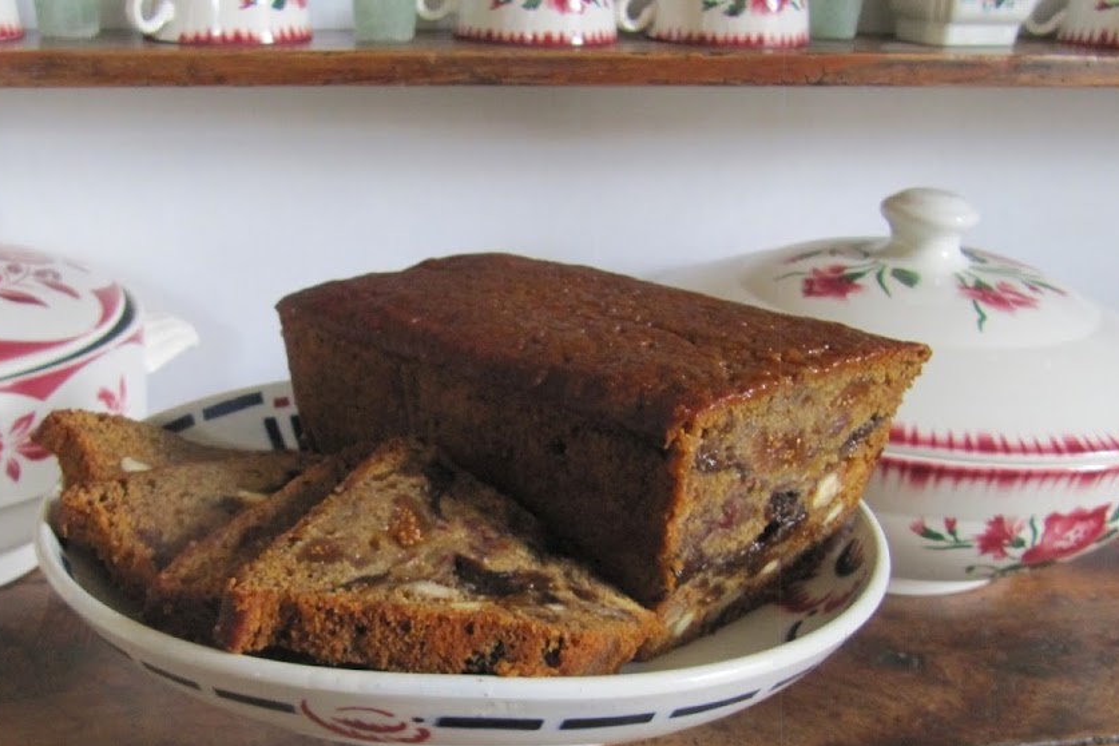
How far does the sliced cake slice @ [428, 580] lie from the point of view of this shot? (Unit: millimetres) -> 409 mm
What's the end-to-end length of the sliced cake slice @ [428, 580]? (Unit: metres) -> 0.103 m
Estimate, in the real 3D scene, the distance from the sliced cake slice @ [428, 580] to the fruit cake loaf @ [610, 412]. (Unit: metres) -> 0.067 m
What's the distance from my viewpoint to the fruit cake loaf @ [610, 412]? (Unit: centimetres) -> 43.0 cm
